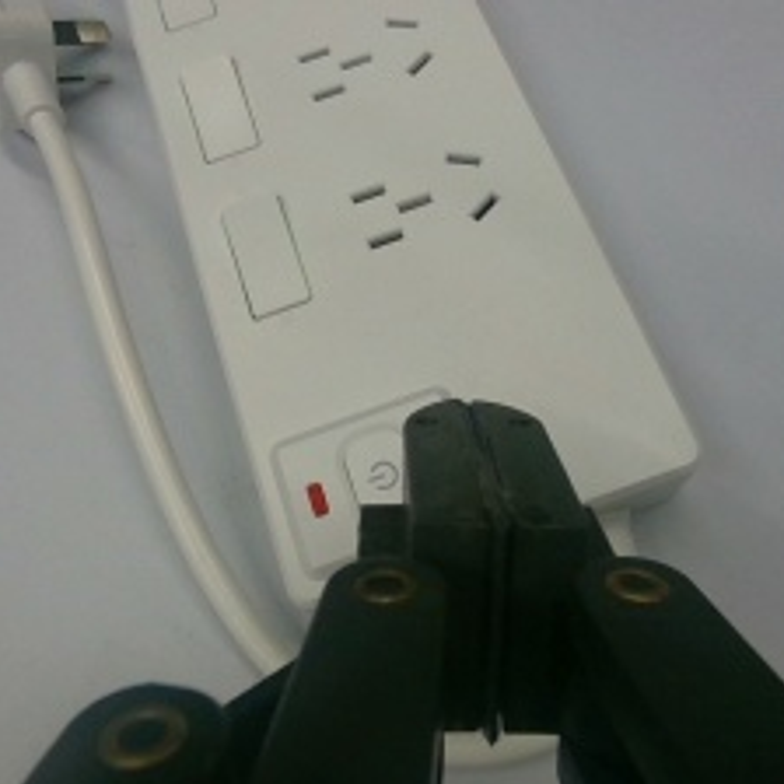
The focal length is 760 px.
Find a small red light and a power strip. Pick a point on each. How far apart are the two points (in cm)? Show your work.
Small red light: at (316, 488), depth: about 14.9 cm
Power strip: at (411, 285), depth: about 16.2 cm
Offset across the image: about 4.6 cm
Depth offset = 16.2 - 14.9 = 1.3 cm
Total distance = sqrt(offset across the image^2 + depth offset^2) = sqrt(4.6^2 + 1.3^2) = 4.8 cm
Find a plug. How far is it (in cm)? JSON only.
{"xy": [29, 43], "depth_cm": 19.5}
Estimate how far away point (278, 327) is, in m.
0.163
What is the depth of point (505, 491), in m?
0.088
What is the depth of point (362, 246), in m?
0.166
